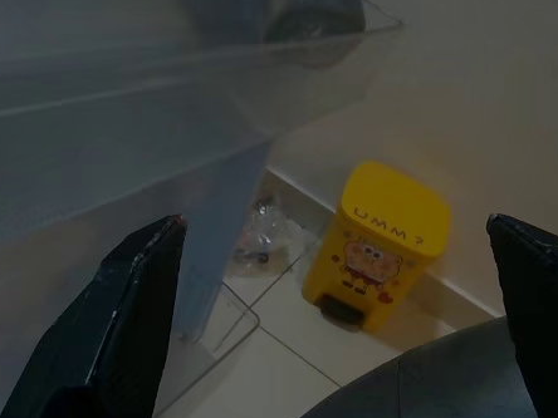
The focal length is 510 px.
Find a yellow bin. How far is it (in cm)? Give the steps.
Location: (386, 246)
Endpoints: (329, 228), (426, 270)
Apparent size = sqrt((426 - 329)^2 + (270 - 228)^2) = 106 px
Physical size: about 20.3 cm
Distance from the camera = focal length * physical size / apparent size = 510 * 20.3 / 106 = 97.7 cm
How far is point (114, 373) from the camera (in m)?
0.073
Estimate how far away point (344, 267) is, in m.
1.028
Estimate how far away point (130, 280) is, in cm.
8.3
